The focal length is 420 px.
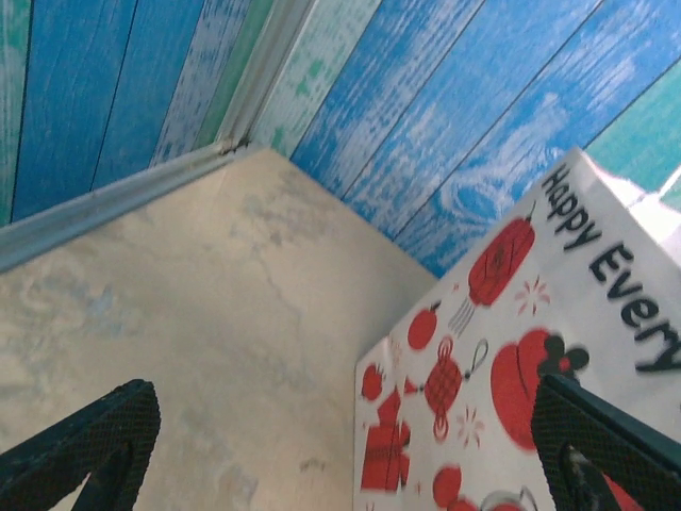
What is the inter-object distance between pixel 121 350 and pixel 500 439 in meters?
0.25

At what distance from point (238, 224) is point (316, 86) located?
22.4 centimetres

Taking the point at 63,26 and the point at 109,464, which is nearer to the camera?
the point at 109,464

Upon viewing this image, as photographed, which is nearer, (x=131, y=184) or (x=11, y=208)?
(x=11, y=208)

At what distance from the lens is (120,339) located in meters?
0.30

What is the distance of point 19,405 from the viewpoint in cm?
24.3

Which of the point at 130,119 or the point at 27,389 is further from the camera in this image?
the point at 130,119

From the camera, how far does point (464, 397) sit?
23.9 centimetres

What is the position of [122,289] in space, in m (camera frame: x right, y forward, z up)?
(-0.173, 0.325, -0.026)

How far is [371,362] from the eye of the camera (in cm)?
37.5

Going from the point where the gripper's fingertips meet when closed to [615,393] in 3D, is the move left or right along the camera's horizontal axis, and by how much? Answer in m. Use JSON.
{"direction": "right", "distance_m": 0.108}

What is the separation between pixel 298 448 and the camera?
31.5cm

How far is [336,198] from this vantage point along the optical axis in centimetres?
60.3

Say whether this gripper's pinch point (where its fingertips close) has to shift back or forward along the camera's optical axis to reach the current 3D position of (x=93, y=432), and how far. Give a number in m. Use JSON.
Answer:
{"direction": "back", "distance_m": 0.023}

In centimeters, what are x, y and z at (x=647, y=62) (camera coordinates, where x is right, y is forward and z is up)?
(30.9, 41.6, 19.6)

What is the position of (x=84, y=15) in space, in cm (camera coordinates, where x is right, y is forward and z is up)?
(-17.6, 28.1, 16.5)

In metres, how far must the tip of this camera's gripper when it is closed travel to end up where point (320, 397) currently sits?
0.28

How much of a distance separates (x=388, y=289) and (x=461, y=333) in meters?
0.24

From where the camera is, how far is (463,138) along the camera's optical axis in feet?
1.67

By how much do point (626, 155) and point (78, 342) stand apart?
55.5cm

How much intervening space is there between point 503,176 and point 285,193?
10.74 inches

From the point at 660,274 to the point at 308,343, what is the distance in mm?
284

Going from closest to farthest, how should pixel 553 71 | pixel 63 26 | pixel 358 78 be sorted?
pixel 63 26 < pixel 553 71 < pixel 358 78

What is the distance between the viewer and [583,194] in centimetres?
21.5

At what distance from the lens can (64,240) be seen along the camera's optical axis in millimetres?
332

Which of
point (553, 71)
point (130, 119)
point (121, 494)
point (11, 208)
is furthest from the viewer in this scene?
point (553, 71)

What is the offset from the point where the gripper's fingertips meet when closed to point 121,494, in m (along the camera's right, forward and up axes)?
(-0.044, -0.014, -0.014)
